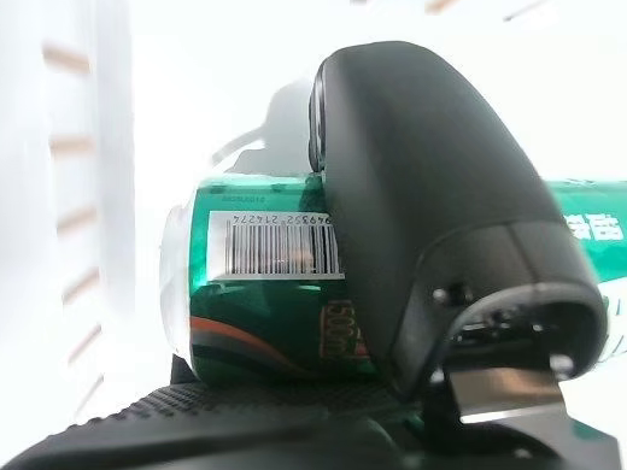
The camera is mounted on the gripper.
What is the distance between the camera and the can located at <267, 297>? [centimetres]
6.8
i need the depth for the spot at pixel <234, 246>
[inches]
2.8
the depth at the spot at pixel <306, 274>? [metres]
0.069
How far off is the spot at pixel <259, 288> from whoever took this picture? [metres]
0.068
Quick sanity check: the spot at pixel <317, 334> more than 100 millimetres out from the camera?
nope
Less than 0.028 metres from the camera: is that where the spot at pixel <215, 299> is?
nope
